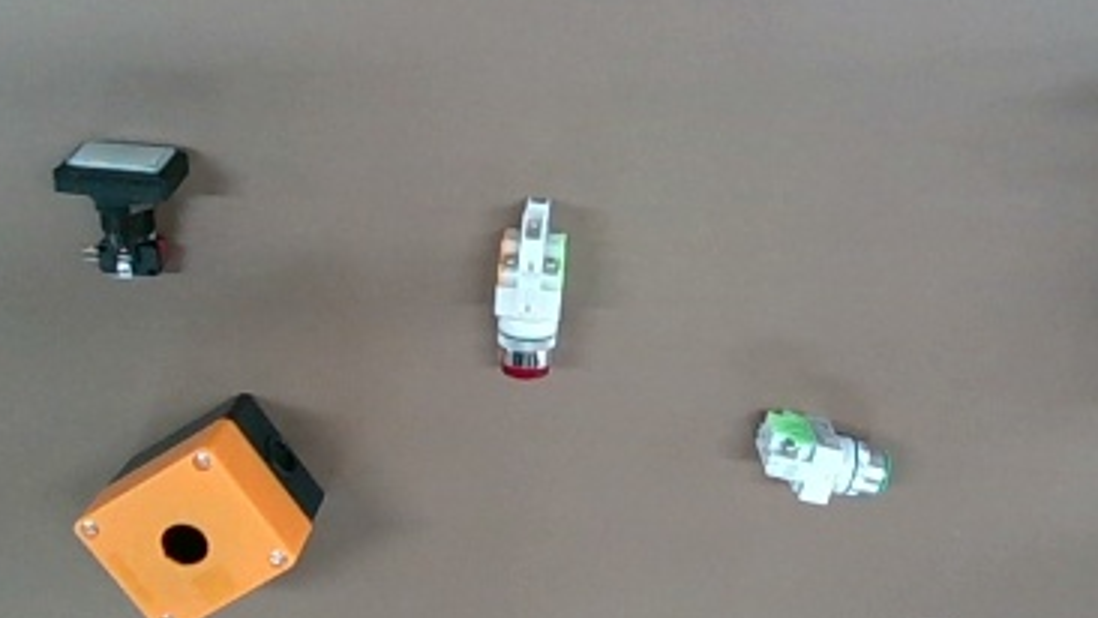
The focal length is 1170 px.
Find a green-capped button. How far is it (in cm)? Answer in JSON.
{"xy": [820, 454], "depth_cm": 56.0}
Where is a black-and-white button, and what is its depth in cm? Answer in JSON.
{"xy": [124, 208], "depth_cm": 53.0}
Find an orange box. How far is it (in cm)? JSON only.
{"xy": [199, 517], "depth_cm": 52.8}
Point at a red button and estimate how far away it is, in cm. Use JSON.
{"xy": [526, 295], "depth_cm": 53.5}
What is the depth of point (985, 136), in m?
0.557
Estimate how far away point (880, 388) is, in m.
0.591
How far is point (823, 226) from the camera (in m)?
0.567
